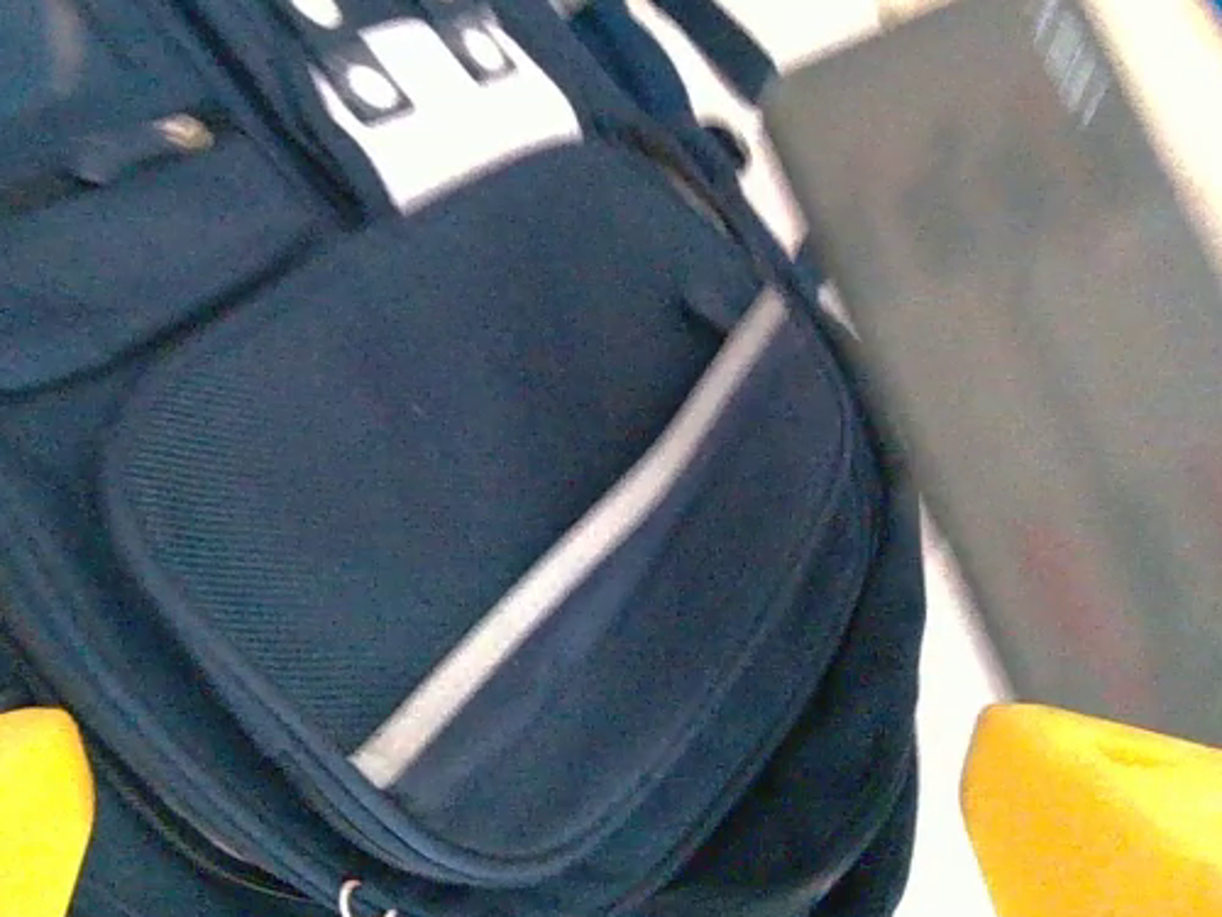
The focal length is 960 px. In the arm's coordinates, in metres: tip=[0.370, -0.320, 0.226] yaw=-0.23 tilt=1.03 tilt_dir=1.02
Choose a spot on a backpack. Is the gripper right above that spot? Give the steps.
Backpack: pixel (282, 363)
Spot straight below the gripper: (225, 834)
Offset right in the picture ~ -0.003 m
Offset up in the picture ~ 0.107 m
Picture right, in the arm's axes = (cos(yaw), sin(yaw)) = (cos(-0.23), sin(-0.23)) = (0.974, -0.228)
Picture up, in the arm's axes = (-sin(yaw), cos(yaw)) = (0.228, 0.974)
Move = offset right * picture right + offset up * picture up = -0.003 * (0.974, -0.228) + 0.107 * (0.228, 0.974) = (0.021, 0.105) m
Goal = tip + move = (0.370, -0.320) + (0.021, 0.105) = (0.391, -0.215) m
Distance to move = sqrt(0.021**2 + 0.105**2) = 0.107 m
Lined up (within 0.02 m)? 0.107 >= 0.02, so no
